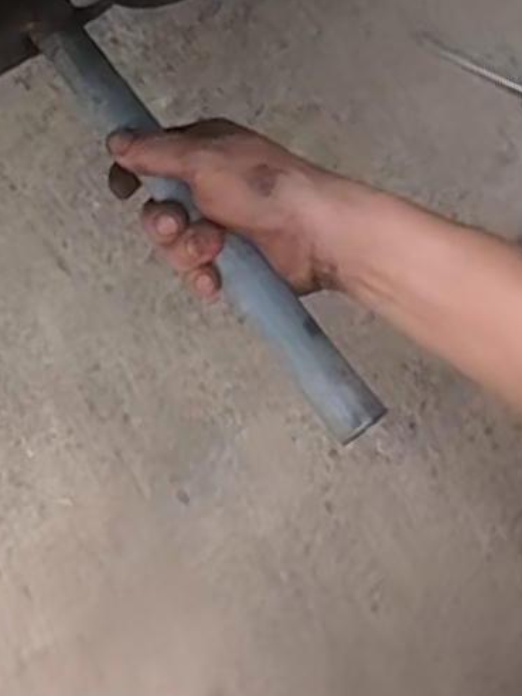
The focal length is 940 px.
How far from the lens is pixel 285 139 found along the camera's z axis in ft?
2.30

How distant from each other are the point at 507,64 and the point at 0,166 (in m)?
0.40

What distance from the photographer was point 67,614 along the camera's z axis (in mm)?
607

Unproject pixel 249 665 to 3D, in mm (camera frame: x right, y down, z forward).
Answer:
(-8, 193, 611)

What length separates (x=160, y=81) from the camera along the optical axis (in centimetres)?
70.4

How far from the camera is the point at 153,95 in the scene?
70.2 centimetres

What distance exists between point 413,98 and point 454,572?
13.54 inches

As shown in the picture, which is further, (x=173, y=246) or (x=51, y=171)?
(x=51, y=171)

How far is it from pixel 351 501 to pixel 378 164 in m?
0.25

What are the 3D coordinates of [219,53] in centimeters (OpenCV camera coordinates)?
(-3.2, -23.1, 71.5)

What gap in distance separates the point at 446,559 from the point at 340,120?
1.052 feet

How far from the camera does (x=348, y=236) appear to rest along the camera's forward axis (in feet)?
1.41

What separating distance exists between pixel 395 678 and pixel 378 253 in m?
0.31

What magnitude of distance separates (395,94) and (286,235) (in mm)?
328

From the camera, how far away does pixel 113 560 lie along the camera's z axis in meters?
0.62

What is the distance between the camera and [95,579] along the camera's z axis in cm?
61.3

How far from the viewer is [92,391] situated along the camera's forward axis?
64.2 centimetres

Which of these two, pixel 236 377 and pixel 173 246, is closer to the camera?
pixel 173 246

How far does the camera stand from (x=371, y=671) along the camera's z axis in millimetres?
617

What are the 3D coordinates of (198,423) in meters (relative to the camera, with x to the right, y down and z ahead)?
(-0.043, 0.049, 0.644)
